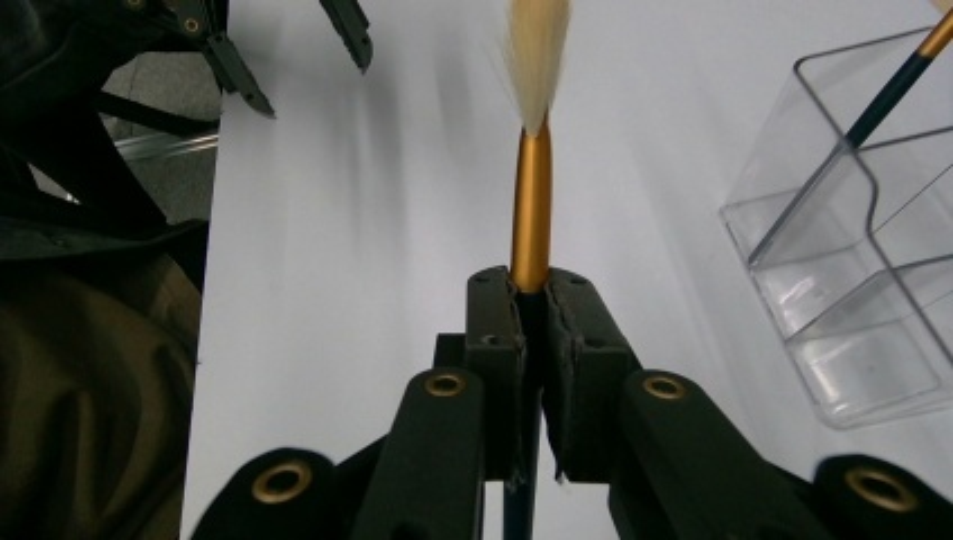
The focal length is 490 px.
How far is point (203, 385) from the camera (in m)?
0.278
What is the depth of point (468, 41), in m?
0.375
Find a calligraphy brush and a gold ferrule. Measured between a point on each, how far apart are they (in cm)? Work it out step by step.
Calligraphy brush: at (918, 61), depth ≈ 19.1 cm
Gold ferrule: at (533, 165), depth ≈ 9.0 cm
Offset in the image plane ≈ 17.5 cm
Depth offset = 19.1 - 9.0 = 10.1 cm
Total distance = √(offset in the image plane² + depth offset²) = √(17.5² + 10.1²) = 20.2 cm
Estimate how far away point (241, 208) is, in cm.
33.2
